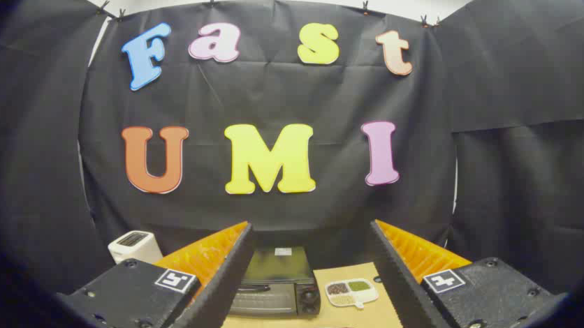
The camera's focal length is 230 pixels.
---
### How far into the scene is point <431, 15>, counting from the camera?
35 in.

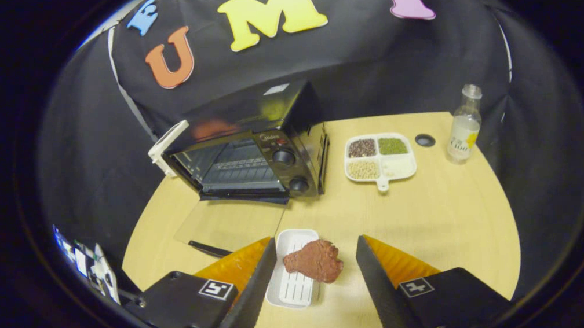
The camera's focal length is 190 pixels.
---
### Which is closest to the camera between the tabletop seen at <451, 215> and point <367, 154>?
The tabletop seen at <451, 215>.

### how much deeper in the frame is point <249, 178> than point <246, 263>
13 in.

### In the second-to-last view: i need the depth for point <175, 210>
33 in.

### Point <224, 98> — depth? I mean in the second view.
27 in.

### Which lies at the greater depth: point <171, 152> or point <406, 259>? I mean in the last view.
Point <171, 152>.

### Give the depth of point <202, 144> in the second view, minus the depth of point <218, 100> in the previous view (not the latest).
-21 in.

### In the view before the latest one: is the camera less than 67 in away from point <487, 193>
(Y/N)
Y.

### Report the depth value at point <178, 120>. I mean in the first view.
33 in.

